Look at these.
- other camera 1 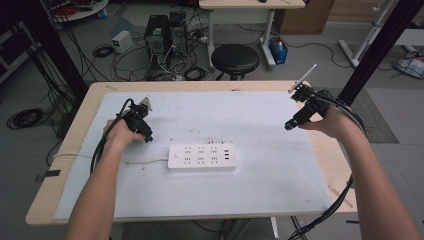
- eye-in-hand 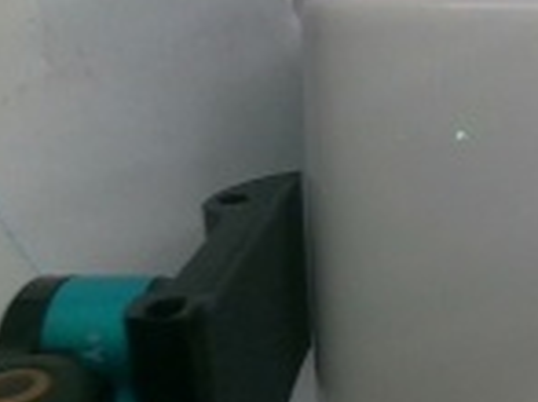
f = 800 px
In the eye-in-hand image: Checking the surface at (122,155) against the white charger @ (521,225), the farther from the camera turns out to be the surface at (122,155).
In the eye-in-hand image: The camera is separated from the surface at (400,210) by 3.0 in.
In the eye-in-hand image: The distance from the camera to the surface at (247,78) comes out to 4.4 in.
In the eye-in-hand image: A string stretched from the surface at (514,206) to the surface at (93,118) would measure 2.6 in.
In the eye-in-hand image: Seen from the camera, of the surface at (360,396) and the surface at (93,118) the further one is the surface at (93,118).
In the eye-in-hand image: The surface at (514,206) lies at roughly 2.9 in from the camera.
